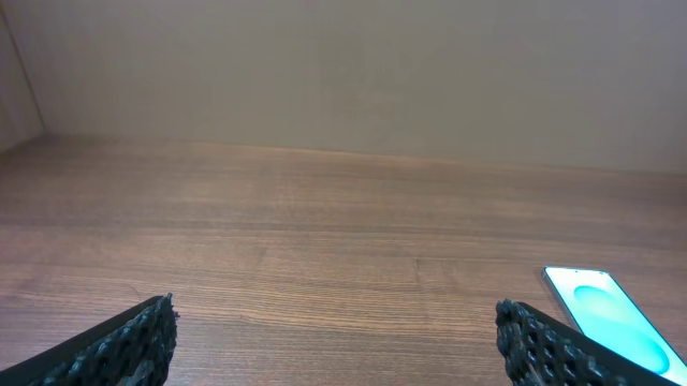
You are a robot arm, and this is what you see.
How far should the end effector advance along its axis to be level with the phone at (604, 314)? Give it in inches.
6.7 inches
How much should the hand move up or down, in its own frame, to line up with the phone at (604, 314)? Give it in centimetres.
17.0 centimetres down
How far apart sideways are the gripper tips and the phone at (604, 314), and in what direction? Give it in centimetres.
24.4 centimetres right
